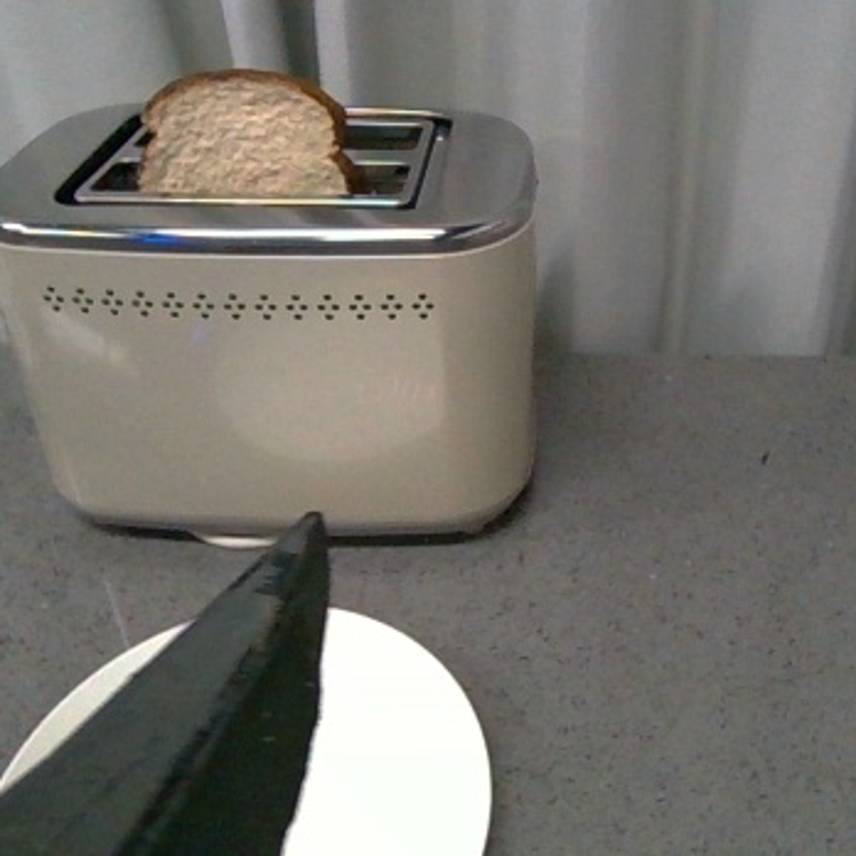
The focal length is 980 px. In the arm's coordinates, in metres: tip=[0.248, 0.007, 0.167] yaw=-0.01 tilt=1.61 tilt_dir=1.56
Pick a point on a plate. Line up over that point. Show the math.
Plate: pixel (394, 800)
Where the gripper would land: below the picture
Error right in the picture ≈ -0.059 m
Error up in the picture ≈ 0.160 m
Picture right, in the arm's axes = (cos(yaw), sin(yaw)) = (cos(-0.01), sin(-0.01)) = (1.000, -0.010)
Picture up, in the arm's axes = (-sin(yaw), cos(yaw)) = (0.010, 1.000)
Move = error right * picture right + error up * picture up = -0.059 * (1.000, -0.010) + 0.160 * (0.010, 1.000) = (-0.057, 0.161) m
Goal = tip + move = (0.248, 0.007) + (-0.057, 0.161) = (0.191, 0.168) m
Distance to move = sqrt((-0.057)^2 + 0.161^2) = 0.171 m
Lined up before the move (within 0.02 m)? 0.171 >= 0.02, so no
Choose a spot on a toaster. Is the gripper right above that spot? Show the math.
Toaster: pixel (242, 367)
Where the gripper would land: below the picture
Error right in the picture ≈ -0.133 m
Error up in the picture ≈ 0.295 m
Picture right, in the arm's axes = (cos(yaw), sin(yaw)) = (cos(-0.01), sin(-0.01)) = (1.000, -0.010)
Picture up, in the arm's axes = (-sin(yaw), cos(yaw)) = (0.010, 1.000)
Move = error right * picture right + error up * picture up = -0.133 * (1.000, -0.010) + 0.295 * (0.010, 1.000) = (-0.130, 0.296) m
Goal = tip + move = (0.248, 0.007) + (-0.130, 0.296) = (0.118, 0.303) m
Distance to move = sqrt((-0.130)^2 + 0.296^2) = 0.323 m
Lined up (within 0.02 m)? 0.323 >= 0.02, so no
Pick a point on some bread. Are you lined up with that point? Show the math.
Bread: pixel (234, 134)
Where the gripper would land: below the picture
Error right in the picture ≈ -0.137 m
Error up in the picture ≈ 0.351 m
Picture right, in the arm's axes = (cos(yaw), sin(yaw)) = (cos(-0.01), sin(-0.01)) = (1.000, -0.010)
Picture up, in the arm's axes = (-sin(yaw), cos(yaw)) = (0.010, 1.000)
Move = error right * picture right + error up * picture up = -0.137 * (1.000, -0.010) + 0.351 * (0.010, 1.000) = (-0.133, 0.352) m
Goal = tip + move = (0.248, 0.007) + (-0.133, 0.352) = (0.115, 0.359) m
Distance to move = sqrt((-0.133)^2 + 0.352^2) = 0.376 m
Lined up (within 0.02 m)? 0.376 >= 0.02, so no
